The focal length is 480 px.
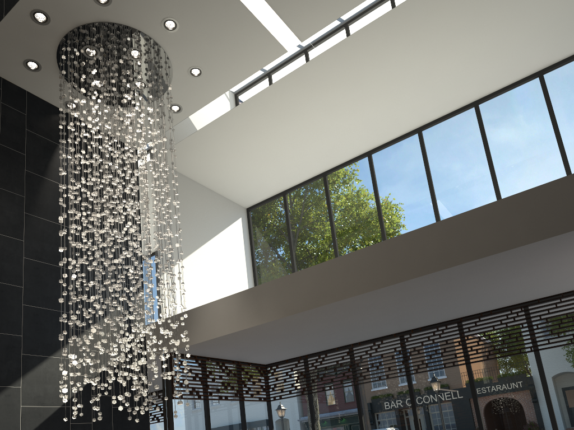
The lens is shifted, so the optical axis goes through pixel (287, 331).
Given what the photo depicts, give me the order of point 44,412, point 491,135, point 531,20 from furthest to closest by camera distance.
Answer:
point 491,135, point 531,20, point 44,412

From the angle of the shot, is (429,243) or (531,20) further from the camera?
(531,20)

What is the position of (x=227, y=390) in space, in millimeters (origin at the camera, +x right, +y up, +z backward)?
(-937, -944, -7658)

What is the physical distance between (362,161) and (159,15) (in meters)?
3.97

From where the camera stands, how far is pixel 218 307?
249 inches

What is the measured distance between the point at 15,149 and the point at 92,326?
93.2 inches

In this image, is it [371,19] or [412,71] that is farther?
[412,71]

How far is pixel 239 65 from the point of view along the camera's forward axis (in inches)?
235

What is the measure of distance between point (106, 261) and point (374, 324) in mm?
3578

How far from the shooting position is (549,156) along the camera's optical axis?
21.2ft

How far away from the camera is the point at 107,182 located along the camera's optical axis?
5.12 m

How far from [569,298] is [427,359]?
1.95 m

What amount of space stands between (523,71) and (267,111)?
3.57m

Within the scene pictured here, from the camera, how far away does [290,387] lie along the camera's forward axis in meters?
8.23

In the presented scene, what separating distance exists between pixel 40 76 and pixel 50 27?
77 cm

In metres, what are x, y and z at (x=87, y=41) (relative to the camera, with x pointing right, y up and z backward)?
(-2.23, 3.23, -5.39)

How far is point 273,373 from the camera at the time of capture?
8.51 meters

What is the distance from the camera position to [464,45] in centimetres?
608

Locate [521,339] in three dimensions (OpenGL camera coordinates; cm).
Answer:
(308, -11, -636)

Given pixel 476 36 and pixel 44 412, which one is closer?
pixel 44 412

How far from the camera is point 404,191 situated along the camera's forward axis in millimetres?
7591

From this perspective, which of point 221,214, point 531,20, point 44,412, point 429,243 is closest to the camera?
point 429,243

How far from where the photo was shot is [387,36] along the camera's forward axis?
579 centimetres
